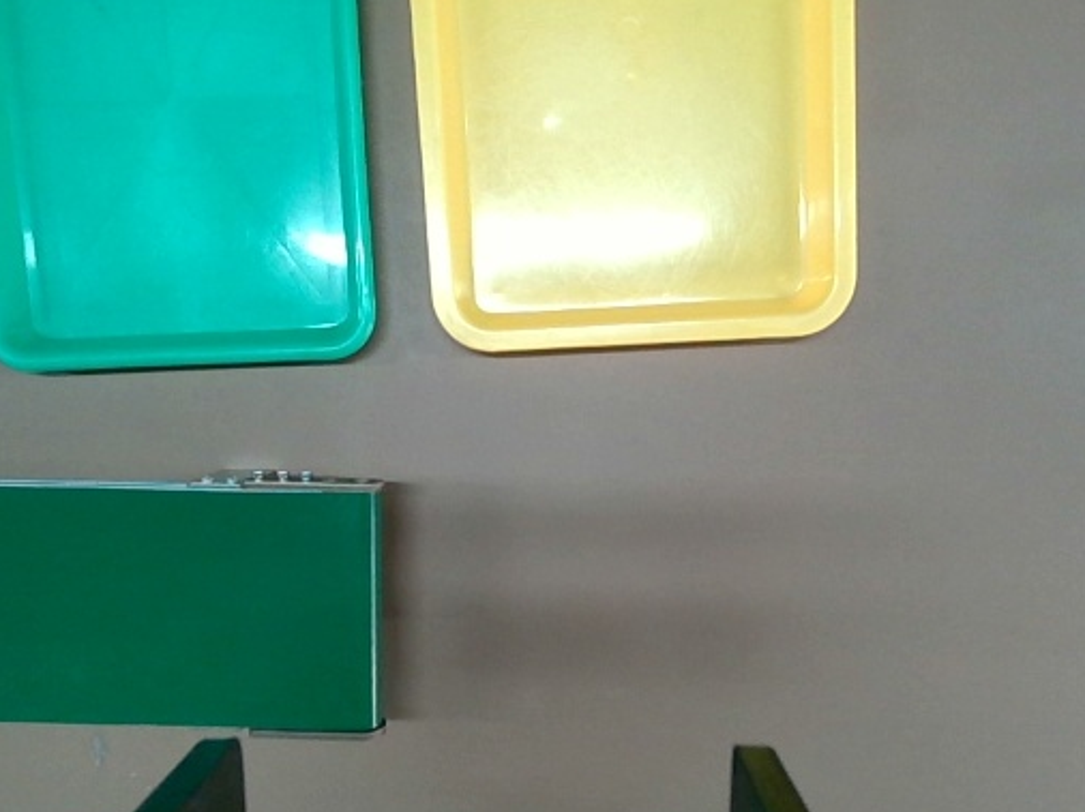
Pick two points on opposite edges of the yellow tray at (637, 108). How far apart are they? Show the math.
Physical span ~ 26.7 cm
Edges: (423, 149), (854, 144)
Span in the image = sqrt((854 - 423)**2 + (149 - 144)**2) = 431 px
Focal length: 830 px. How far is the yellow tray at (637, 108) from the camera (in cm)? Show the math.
Distance from the camera = focal length * physical span / span in the image = 830 * 26.7 / 431 = 51.4 cm
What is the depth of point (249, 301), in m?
0.54
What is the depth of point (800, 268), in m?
0.54
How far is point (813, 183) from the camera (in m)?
0.53
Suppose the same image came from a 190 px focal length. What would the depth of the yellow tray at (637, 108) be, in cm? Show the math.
Distance from the camera = focal length * physical span / span in the image = 190 * 26.7 / 431 = 11.8 cm
